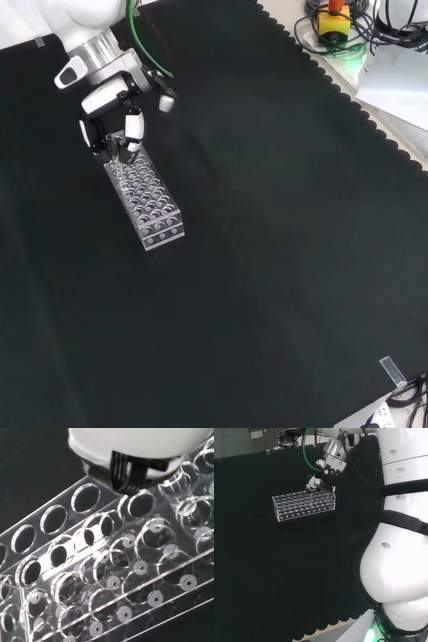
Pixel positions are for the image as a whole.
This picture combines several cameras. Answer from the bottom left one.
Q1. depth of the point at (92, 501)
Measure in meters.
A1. 0.252 m

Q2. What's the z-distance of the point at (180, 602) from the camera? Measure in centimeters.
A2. 17.7 cm

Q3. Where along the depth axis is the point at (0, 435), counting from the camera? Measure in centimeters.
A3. 38.7 cm

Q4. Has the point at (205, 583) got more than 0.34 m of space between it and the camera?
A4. nope

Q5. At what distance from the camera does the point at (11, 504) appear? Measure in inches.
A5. 12.1 in

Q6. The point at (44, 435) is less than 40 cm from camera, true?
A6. yep

